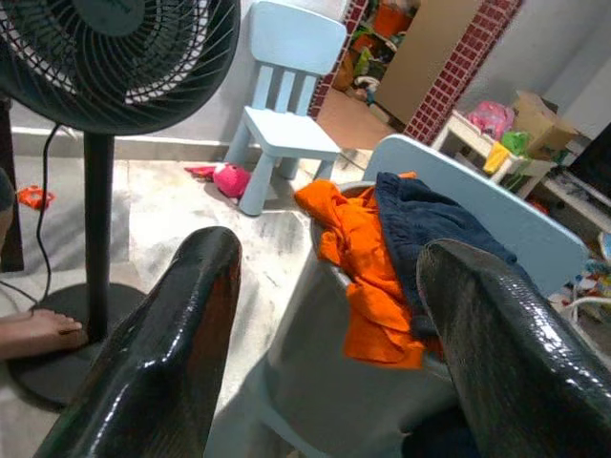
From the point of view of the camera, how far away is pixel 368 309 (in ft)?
1.17

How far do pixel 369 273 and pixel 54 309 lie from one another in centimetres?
78.3

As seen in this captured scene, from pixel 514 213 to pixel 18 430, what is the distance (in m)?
0.95

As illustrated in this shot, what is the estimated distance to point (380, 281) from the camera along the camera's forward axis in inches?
15.51

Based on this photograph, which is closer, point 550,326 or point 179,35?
point 550,326

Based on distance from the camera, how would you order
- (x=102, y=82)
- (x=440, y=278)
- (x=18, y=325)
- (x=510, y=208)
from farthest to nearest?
(x=18, y=325)
(x=510, y=208)
(x=102, y=82)
(x=440, y=278)

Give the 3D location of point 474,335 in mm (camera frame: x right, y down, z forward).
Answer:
(32, 21, 74)

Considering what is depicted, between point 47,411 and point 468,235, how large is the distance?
0.83m

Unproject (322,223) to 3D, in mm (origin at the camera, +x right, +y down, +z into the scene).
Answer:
(17, -6, 440)

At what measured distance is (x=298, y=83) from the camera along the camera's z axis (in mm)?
1474

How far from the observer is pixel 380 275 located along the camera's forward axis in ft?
1.31

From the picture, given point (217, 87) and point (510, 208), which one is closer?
point (217, 87)

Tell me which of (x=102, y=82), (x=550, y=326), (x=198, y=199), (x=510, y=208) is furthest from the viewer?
(x=198, y=199)

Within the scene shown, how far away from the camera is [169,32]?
414 millimetres

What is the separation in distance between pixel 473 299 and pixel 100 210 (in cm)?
66.8

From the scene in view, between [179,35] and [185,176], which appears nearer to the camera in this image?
[179,35]

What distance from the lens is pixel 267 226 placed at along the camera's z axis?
139.1cm

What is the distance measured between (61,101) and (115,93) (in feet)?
0.17

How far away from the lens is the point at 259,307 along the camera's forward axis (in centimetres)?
110.5

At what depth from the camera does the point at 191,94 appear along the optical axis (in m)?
0.46

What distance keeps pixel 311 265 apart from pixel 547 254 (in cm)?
41.6

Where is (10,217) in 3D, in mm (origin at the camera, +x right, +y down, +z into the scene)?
(-393, -15, 504)

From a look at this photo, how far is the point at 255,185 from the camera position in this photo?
1.34 meters
